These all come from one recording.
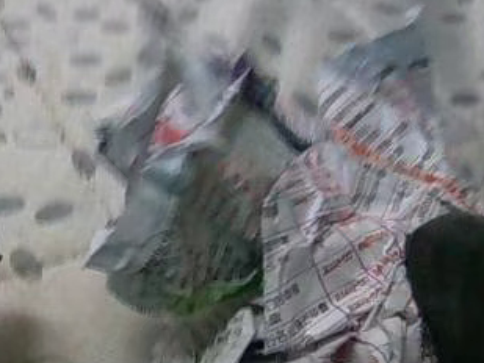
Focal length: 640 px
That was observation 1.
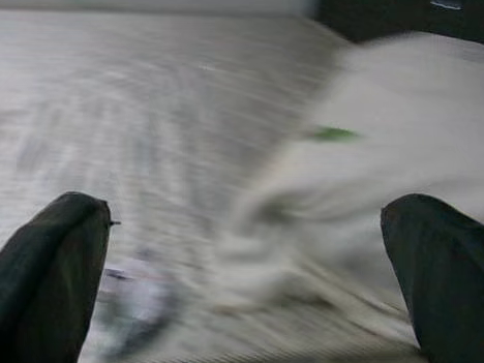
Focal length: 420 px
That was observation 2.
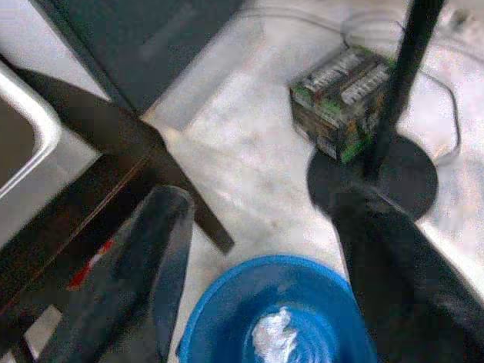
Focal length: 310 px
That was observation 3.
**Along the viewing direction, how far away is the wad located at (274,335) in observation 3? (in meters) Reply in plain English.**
In camera coordinates, the wad located at (274,335) in observation 3 has a depth of 0.607 m.

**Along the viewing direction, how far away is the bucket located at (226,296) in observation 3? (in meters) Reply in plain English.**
The bucket located at (226,296) in observation 3 has a depth from the camera of 0.492 m.

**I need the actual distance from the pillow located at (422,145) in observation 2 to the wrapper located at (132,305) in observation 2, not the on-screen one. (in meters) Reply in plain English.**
As the crow flies, the pillow located at (422,145) in observation 2 to the wrapper located at (132,305) in observation 2 is 0.301 m.

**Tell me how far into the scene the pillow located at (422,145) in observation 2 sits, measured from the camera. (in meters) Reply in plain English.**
In camera coordinates, the pillow located at (422,145) in observation 2 has a depth of 0.394 m.

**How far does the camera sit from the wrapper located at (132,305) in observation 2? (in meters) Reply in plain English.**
The range from the camera to the wrapper located at (132,305) in observation 2 is 0.378 m.

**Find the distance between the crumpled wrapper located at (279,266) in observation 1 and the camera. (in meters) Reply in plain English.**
The z-distance from the camera to the crumpled wrapper located at (279,266) in observation 1 is 0.103 m.

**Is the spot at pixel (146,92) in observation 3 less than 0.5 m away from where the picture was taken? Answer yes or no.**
no

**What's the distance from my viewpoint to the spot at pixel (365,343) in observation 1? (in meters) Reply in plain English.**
As far as I can tell, the spot at pixel (365,343) in observation 1 is 0.100 m from the camera.

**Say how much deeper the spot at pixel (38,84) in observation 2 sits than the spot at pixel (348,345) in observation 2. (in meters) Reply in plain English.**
Relative to the camera, the spot at pixel (38,84) in observation 2 is deeper than the spot at pixel (348,345) in observation 2 by 0.426 m.

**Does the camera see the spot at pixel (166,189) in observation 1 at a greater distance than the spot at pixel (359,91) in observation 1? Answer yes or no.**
no

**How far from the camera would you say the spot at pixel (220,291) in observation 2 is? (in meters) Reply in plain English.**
The camera sees the spot at pixel (220,291) in observation 2 at a depth of 0.393 m.

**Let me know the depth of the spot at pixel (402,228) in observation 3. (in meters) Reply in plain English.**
The range from the camera to the spot at pixel (402,228) in observation 3 is 0.071 m.

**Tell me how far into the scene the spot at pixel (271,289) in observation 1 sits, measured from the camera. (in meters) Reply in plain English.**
The spot at pixel (271,289) in observation 1 sits 0.101 m from the camera.

